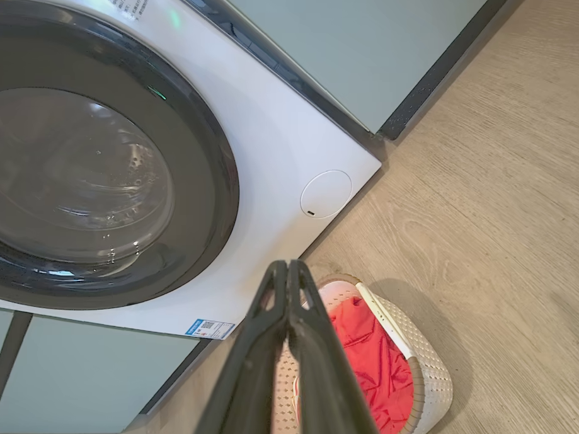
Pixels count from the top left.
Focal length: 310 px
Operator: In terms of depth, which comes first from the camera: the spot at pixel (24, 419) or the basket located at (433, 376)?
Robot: The basket located at (433, 376)
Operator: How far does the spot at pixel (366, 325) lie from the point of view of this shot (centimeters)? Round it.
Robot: 47 centimeters
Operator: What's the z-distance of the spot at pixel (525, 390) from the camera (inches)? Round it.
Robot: 15 inches
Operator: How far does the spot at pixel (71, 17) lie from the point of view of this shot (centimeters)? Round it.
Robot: 33 centimeters
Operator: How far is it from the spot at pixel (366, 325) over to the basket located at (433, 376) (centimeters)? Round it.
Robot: 13 centimeters
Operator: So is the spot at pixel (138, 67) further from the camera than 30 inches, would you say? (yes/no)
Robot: No
